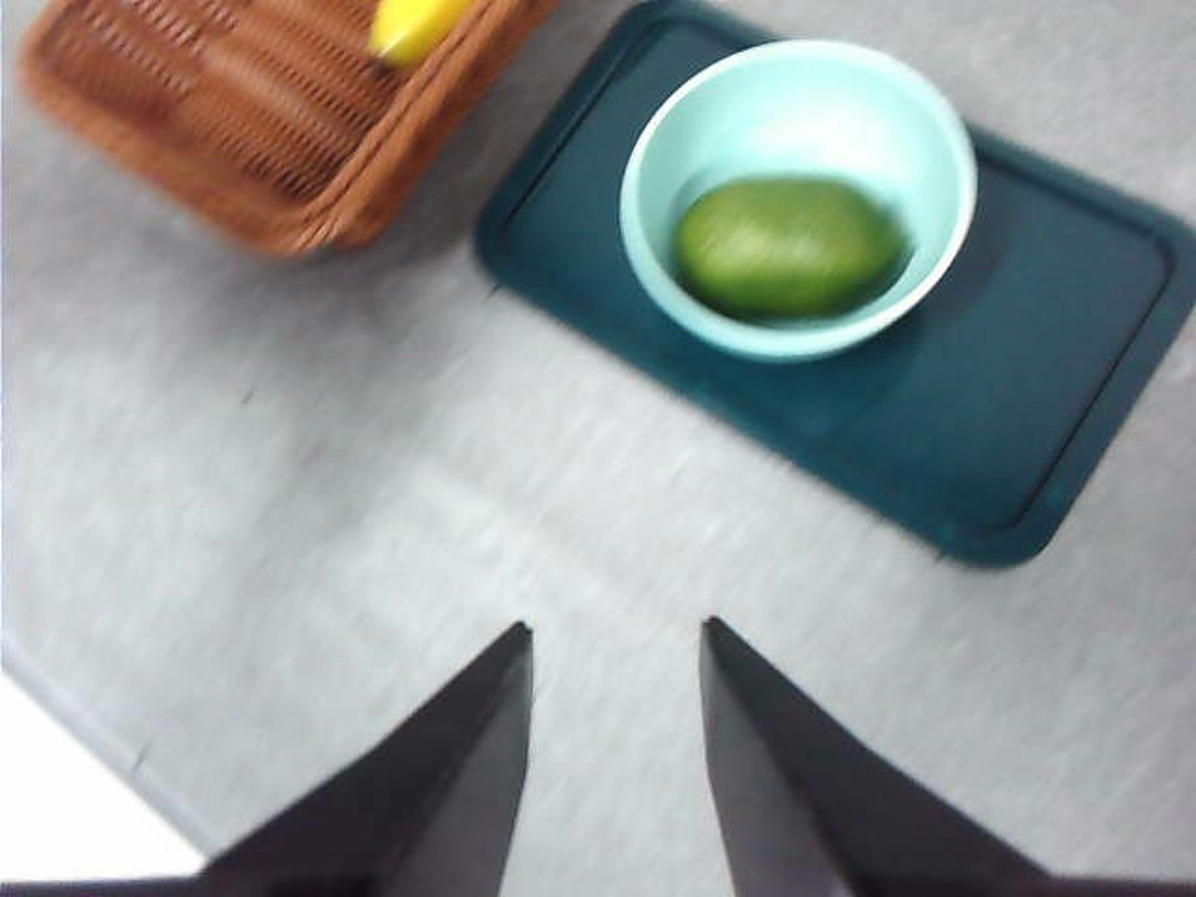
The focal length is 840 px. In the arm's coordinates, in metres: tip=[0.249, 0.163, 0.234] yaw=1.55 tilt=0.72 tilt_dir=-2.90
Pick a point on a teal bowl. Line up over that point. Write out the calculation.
Teal bowl: at (933, 129)
Going straight down, the gripper lands at: (728, 697)
Gap right in the picture ≈ 0.083 m
Gap up in the picture ≈ 0.193 m
Picture right, in the arm's axes = (cos(yaw), sin(yaw)) = (cos(1.55), sin(1.55)) = (0.021, 1.000)
Picture up, in the arm's axes = (-sin(yaw), cos(yaw)) = (-1.000, 0.021)
Move = gap right × picture right + gap up × picture up = 0.083 × (0.021, 1.000) + 0.193 × (-1.000, 0.021) = (-0.191, 0.087) m
New position = tip + move = (0.249, 0.163) + (-0.191, 0.087) = (0.058, 0.250) m
Distance to move = √((-0.191)² + 0.087²) = 0.210 m
Lined up to begin with (within 0.02 m)? 0.210 ≥ 0.02, so no
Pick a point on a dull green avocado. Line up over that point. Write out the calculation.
Dull green avocado: at (785, 245)
Going straight down, the gripper lands at: (728, 697)
Gap right in the picture ≈ 0.030 m
Gap up in the picture ≈ 0.154 m
Picture right, in the arm's axes = (cos(yaw), sin(yaw)) = (cos(1.55), sin(1.55)) = (0.021, 1.000)
Picture up, in the arm's axes = (-sin(yaw), cos(yaw)) = (-1.000, 0.021)
Move = gap right × picture right + gap up × picture up = 0.030 × (0.021, 1.000) + 0.154 × (-1.000, 0.021) = (-0.153, 0.033) m
New position = tip + move = (0.249, 0.163) + (-0.153, 0.033) = (0.096, 0.196) m
Distance to move = √((-0.153)² + 0.033²) = 0.157 m
Lined up to begin with (within 0.02 m)? 0.157 ≥ 0.02, so no
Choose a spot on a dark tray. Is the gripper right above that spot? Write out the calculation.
Dark tray: at (1086, 354)
Going straight down, the gripper lands at: (728, 697)
Gap right in the picture ≈ 0.140 m
Gap up in the picture ≈ 0.128 m
Picture right, in the arm's axes = (cos(yaw), sin(yaw)) = (cos(1.55), sin(1.55)) = (0.021, 1.000)
Picture up, in the arm's axes = (-sin(yaw), cos(yaw)) = (-1.000, 0.021)
Move = gap right × picture right + gap up × picture up = 0.140 × (0.021, 1.000) + 0.128 × (-1.000, 0.021) = (-0.125, 0.143) m
New position = tip + move = (0.249, 0.163) + (-0.125, 0.143) = (0.124, 0.306) m
Distance to move = √((-0.125)² + 0.143²) = 0.190 m
Lined up (within 0.02 m)? 0.190 ≥ 0.02, so no
